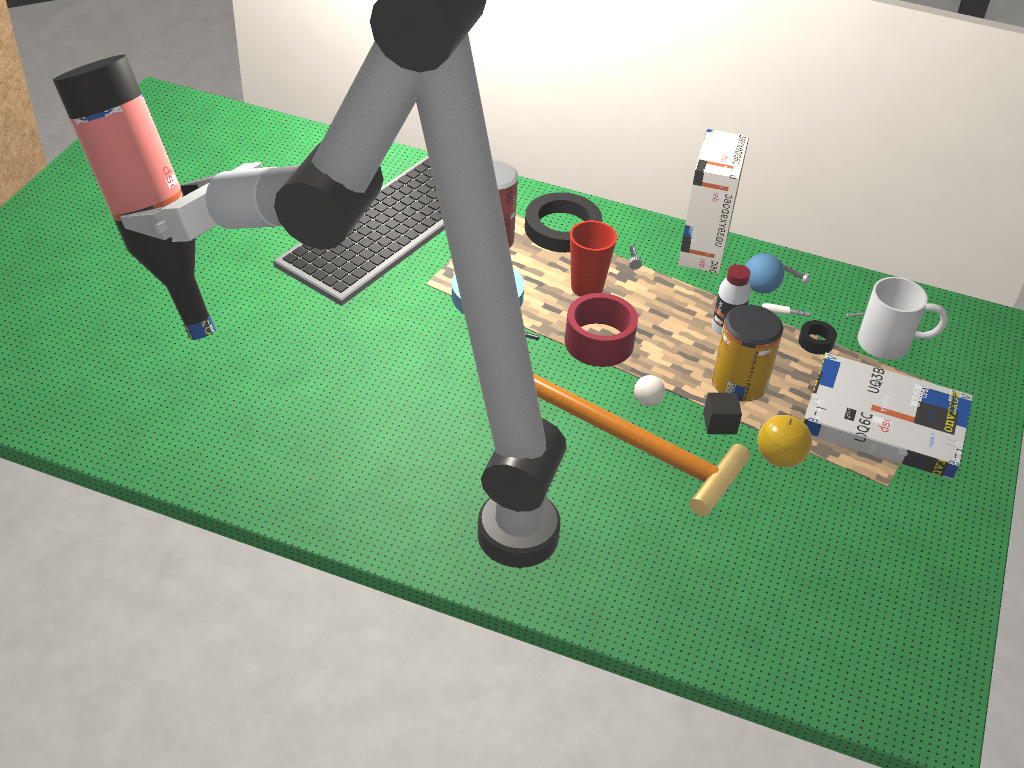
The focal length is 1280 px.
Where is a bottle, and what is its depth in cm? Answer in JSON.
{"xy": [731, 294], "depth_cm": 171.0}
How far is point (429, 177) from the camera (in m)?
1.962
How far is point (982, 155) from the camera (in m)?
2.030
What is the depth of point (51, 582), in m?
2.229
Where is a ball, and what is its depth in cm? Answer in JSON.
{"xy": [765, 273], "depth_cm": 179.1}
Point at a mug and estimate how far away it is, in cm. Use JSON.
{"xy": [896, 318], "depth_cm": 169.5}
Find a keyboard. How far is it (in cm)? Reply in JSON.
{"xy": [372, 239], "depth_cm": 184.7}
